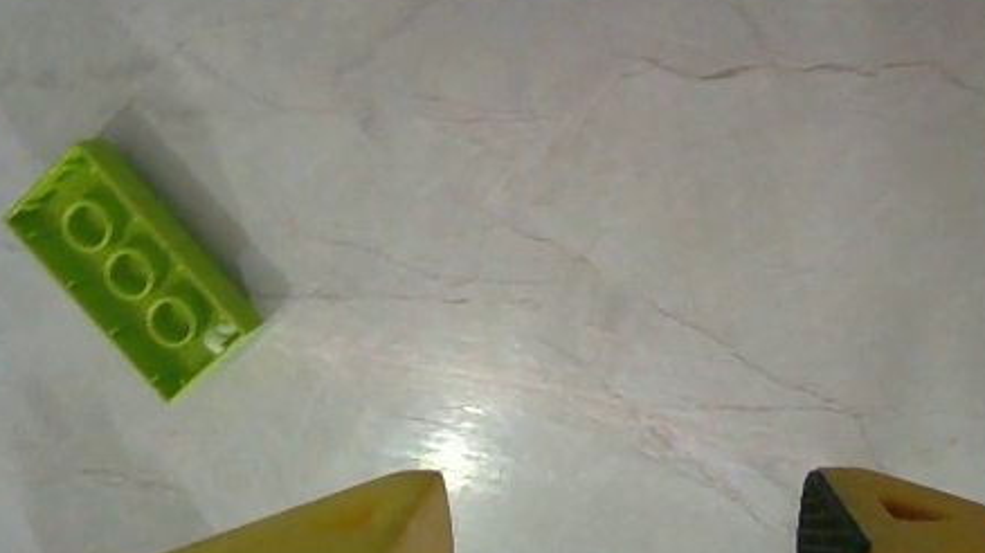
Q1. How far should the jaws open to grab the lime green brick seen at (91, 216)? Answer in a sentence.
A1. It measures about 3.4 centimetres.

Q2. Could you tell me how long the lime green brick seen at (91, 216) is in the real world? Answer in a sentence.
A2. I'd put the lime green brick seen at (91, 216) at 6.3 centimetres.

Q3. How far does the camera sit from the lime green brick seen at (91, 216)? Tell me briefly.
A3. Estimated at 22.5 centimetres.

